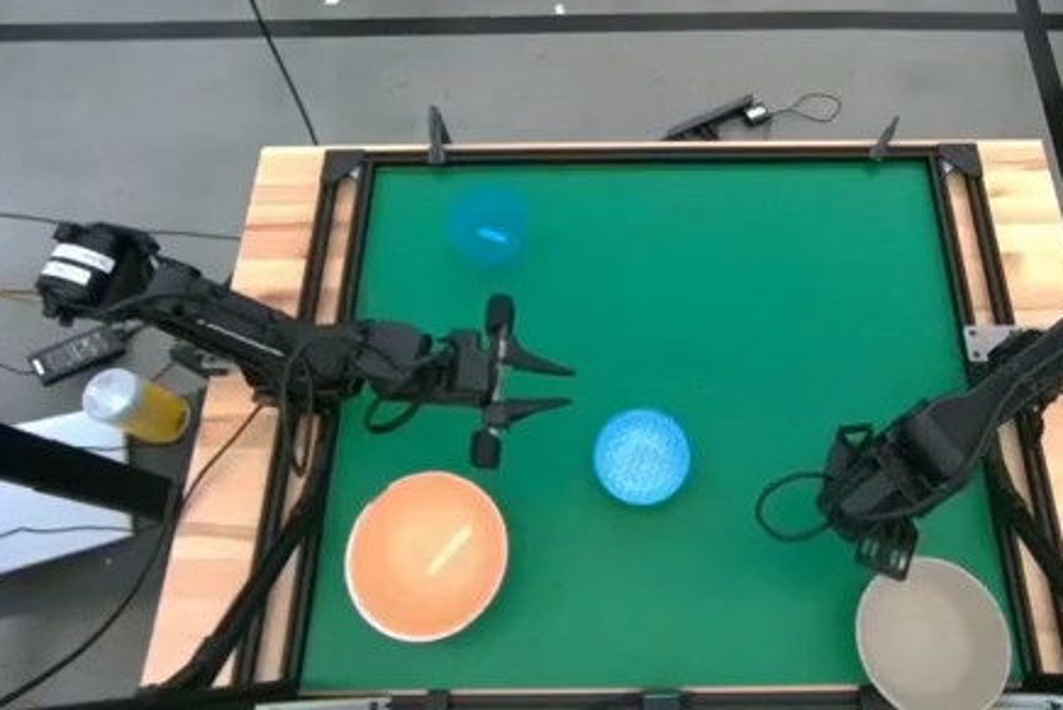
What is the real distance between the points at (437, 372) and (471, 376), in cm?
6.9
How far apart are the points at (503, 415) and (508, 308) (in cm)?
11.4
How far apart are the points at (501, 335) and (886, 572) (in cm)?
47.3
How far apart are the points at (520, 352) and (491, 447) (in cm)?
10.4
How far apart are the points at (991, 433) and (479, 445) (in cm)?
48.7
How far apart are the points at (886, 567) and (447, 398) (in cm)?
48.2
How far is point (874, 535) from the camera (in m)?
0.808
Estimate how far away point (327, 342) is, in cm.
80.9
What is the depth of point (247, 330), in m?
0.754
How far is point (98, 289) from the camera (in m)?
0.711
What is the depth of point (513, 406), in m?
0.819
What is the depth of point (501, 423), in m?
0.815
